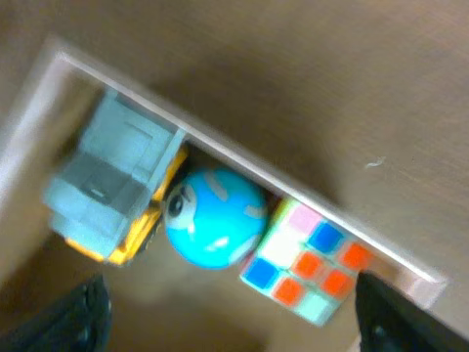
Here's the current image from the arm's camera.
lateral gap to the colour cube seen at x=308, y=260 (centimeters) = right 5
fingertip plane to the blue ball (centimeters) = 8
fingertips to the colour cube seen at x=308, y=260 along approach axis (centimeters) = 7
